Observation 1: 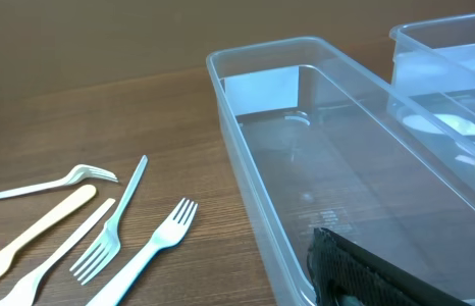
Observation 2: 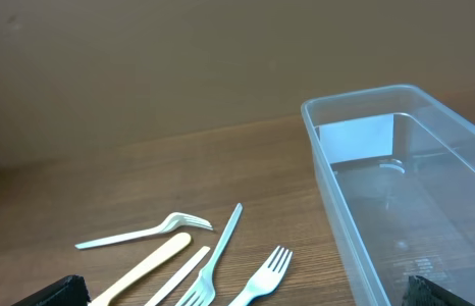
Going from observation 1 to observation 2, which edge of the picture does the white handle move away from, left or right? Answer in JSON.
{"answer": "left"}
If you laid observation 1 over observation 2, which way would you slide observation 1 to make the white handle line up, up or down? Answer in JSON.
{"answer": "down"}
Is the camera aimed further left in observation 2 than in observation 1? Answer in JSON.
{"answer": "yes"}
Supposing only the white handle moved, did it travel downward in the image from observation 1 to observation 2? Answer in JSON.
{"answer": "yes"}
